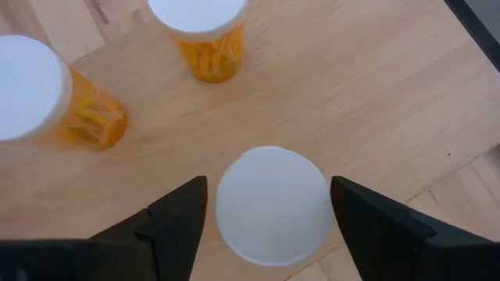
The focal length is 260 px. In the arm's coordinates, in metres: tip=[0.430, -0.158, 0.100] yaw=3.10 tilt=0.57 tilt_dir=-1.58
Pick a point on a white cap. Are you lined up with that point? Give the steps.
White cap: pixel (273, 205)
Where the gripper would land: (272, 185)
Error right in the image ≈ -0.001 m
Error up in the image ≈ -0.008 m
Image right, in the arm's axes = (cos(yaw), sin(yaw)) = (cos(3.10), sin(3.10)) = (-0.999, 0.042)
Image up, in the arm's axes = (-sin(yaw), cos(yaw)) = (-0.042, -0.999)
Move = error right × image right + error up × image up = -0.001 × (-0.999, 0.042) + (-0.008) × (-0.042, -0.999) = (0.001, 0.008) m
New position = tip + move = (0.430, -0.158) + (0.001, 0.008) = (0.431, -0.150) m
Length of the move = √(0.001² + 0.008²) = 0.008 m
Lined up (within 0.02 m)? 0.008 < 0.02, so yes
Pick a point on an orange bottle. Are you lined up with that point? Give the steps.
Orange bottle: pixel (59, 112)
Where the gripper would land: (272, 185)
Error right in the image ≈ -0.090 m
Error up in the image ≈ 0.029 m
Image right, in the arm's axes = (cos(yaw), sin(yaw)) = (cos(3.10), sin(3.10)) = (-0.999, 0.042)
Image up, in the arm's axes = (-sin(yaw), cos(yaw)) = (-0.042, -0.999)
Move = error right × image right + error up × image up = -0.090 × (-0.999, 0.042) + 0.029 × (-0.042, -0.999) = (0.089, -0.033) m
New position = tip + move = (0.430, -0.158) + (0.089, -0.033) = (0.519, -0.191) m
Length of the move = √(0.089² + (-0.033)²) = 0.095 m
Lined up (within 0.02 m)? 0.095 ≥ 0.02, so no
